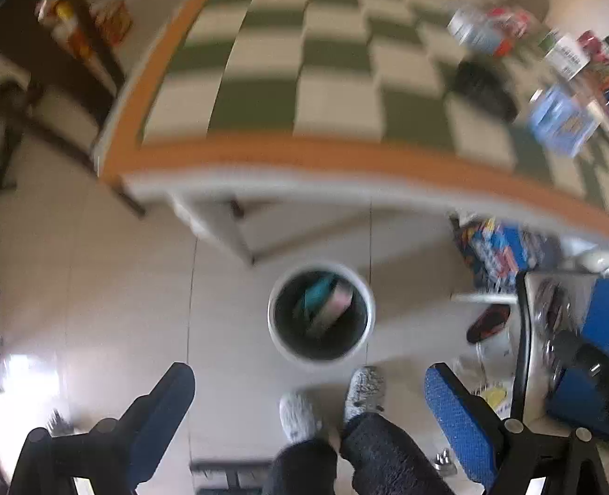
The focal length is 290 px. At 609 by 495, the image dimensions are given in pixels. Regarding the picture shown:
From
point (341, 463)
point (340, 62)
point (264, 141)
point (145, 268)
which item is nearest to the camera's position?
point (264, 141)

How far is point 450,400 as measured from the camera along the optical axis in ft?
0.283

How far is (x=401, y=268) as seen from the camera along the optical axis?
0.934 m

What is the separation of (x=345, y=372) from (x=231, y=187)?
30.41 inches

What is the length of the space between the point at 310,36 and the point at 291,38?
2.0 cm

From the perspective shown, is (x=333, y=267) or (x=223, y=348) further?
(x=223, y=348)

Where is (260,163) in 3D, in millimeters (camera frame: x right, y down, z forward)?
(-31, -62, 200)

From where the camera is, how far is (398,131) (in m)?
0.214

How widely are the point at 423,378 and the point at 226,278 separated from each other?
747mm

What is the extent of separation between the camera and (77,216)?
0.925 metres

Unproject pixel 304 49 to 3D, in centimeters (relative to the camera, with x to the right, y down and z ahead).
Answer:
(0.0, -20.0, 23.7)

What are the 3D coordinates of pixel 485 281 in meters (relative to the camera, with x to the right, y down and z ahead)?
(0.635, 0.100, 0.855)

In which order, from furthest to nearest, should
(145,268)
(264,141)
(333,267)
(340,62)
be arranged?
(145,268)
(333,267)
(340,62)
(264,141)

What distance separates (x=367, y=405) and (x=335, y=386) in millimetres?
158

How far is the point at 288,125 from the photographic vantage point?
20.9 centimetres

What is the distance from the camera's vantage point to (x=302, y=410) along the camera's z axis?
73.8cm

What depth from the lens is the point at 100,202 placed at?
94.3 centimetres

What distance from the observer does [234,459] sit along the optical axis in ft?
2.418

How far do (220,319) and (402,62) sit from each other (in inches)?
32.82

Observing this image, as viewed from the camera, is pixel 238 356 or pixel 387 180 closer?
pixel 387 180

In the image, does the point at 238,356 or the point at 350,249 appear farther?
the point at 350,249

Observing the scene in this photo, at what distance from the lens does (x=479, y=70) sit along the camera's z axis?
9.96 inches

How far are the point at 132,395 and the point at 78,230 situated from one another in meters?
0.693
